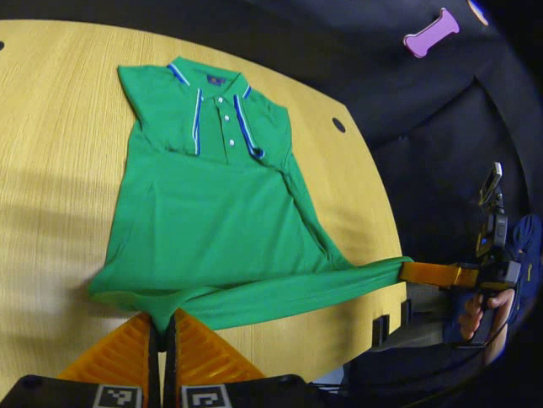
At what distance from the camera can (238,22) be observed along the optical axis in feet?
1.537

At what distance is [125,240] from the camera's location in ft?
0.782

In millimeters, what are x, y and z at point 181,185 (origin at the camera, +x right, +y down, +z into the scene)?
(-107, -25, 307)

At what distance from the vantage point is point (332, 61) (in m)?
0.633

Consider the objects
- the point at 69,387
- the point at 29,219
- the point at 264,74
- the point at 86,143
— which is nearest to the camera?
the point at 69,387

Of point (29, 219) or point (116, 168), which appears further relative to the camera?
point (116, 168)

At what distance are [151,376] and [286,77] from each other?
29.94 inches

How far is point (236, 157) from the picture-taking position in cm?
38.9

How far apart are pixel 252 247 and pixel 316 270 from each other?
11.6 cm

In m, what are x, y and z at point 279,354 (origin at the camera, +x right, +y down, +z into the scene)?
(0.030, 0.214, 0.300)

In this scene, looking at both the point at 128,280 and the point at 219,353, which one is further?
the point at 128,280

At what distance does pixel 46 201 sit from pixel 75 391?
0.239 meters

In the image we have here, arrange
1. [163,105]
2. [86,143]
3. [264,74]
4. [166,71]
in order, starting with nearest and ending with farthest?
1. [86,143]
2. [163,105]
3. [166,71]
4. [264,74]

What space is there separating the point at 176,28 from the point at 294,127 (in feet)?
1.152

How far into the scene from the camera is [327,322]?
1.229 ft

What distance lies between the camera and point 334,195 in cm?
51.7

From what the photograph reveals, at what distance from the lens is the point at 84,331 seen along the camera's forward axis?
178 millimetres

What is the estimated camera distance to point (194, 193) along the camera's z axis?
31.4cm

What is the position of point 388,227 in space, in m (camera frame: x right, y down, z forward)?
(0.307, 0.062, 0.642)

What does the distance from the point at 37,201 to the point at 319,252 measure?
383 mm

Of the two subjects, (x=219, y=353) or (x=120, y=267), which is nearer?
(x=219, y=353)

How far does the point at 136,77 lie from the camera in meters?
0.342

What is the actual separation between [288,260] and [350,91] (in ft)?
2.233
